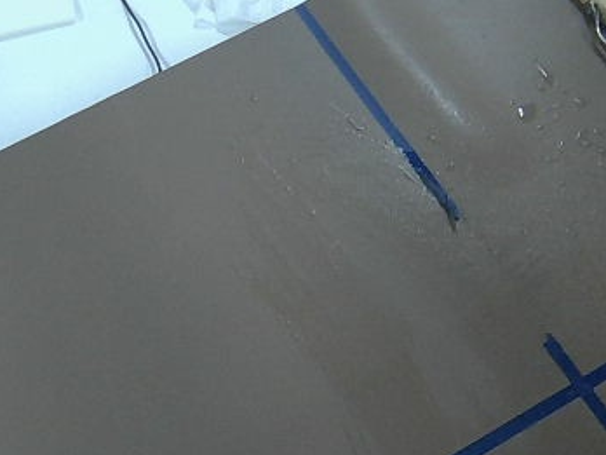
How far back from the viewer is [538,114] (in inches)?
27.45

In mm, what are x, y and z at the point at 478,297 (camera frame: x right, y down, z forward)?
(131, 53, 631)

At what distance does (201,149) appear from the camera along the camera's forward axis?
681mm

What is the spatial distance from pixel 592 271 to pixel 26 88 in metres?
0.573

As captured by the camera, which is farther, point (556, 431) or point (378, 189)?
point (378, 189)

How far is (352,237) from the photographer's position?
64.9cm

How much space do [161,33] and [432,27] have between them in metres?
0.298

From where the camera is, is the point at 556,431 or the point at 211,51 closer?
the point at 556,431

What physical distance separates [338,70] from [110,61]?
0.273 meters

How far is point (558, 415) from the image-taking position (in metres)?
0.595

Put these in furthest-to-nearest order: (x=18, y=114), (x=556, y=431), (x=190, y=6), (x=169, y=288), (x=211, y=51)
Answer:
1. (x=190, y=6)
2. (x=18, y=114)
3. (x=211, y=51)
4. (x=169, y=288)
5. (x=556, y=431)

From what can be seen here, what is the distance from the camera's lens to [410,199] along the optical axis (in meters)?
0.664

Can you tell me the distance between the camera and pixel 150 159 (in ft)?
2.220

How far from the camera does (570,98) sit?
27.71 inches

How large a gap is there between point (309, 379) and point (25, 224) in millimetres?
264

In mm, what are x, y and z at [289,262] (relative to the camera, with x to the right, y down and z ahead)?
(-11, 27, 640)

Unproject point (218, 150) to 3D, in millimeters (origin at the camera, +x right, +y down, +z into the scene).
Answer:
(-71, -65, 681)

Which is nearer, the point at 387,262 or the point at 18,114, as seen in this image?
the point at 387,262

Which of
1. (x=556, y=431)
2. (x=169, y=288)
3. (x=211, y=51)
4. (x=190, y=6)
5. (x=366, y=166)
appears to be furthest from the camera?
(x=190, y=6)

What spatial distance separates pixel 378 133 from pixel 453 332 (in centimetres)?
17.8

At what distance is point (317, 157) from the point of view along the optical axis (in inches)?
26.74

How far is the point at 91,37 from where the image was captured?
33.78 inches

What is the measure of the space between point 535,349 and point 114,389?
0.312 meters
